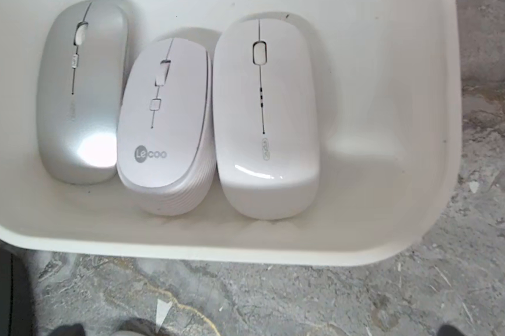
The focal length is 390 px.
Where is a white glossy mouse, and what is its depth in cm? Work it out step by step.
Location: (266, 117)
Edge pixels: (213, 123), (316, 115)
Span in the image = sqrt((316 - 213)^2 + (123 - 115)^2) = 103 px
Real span: about 5.7 cm
Depth = focal length * real span / span in the image = 390 * 5.7 / 103 = 21.6 cm
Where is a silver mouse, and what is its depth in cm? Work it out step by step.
Location: (81, 90)
Edge pixels: (37, 86), (122, 93)
Span in the image = sqrt((122 - 37)^2 + (93 - 86)^2) = 85 px
Real span: about 5.6 cm
Depth = focal length * real span / span in the image = 390 * 5.6 / 85 = 25.7 cm
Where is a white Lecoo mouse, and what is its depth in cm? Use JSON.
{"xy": [164, 126], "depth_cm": 22.1}
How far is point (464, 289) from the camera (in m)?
0.22
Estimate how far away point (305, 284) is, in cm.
23.2
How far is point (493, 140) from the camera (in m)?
0.22
